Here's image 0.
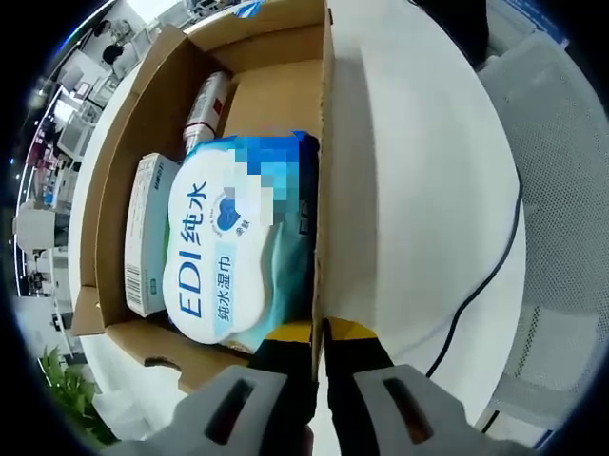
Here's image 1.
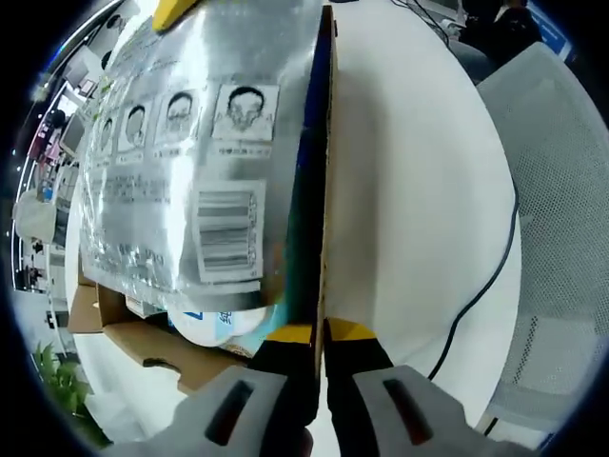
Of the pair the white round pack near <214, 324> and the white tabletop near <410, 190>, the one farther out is the white tabletop.
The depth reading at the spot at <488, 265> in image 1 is 12.4 cm.
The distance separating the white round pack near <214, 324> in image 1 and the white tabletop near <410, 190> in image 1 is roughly 16.0 cm.
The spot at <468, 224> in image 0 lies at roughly 12.6 cm from the camera.
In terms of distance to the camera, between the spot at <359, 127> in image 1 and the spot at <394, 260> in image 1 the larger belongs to the spot at <359, 127> in image 1.
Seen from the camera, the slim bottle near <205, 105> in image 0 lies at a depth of 14.1 cm.
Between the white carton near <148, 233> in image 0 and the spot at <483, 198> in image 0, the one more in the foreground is the white carton near <148, 233> in image 0.
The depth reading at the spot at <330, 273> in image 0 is 14.0 cm.
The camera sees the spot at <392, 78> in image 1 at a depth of 16.6 cm.
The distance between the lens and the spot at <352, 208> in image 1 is 14.8 cm.
